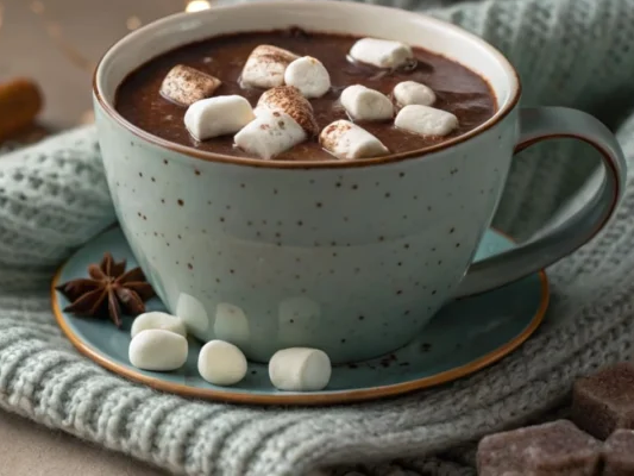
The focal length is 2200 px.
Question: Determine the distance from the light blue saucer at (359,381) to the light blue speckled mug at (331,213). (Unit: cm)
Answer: roughly 5.1 cm

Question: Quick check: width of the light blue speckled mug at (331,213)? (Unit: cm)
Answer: roughly 12.9 cm

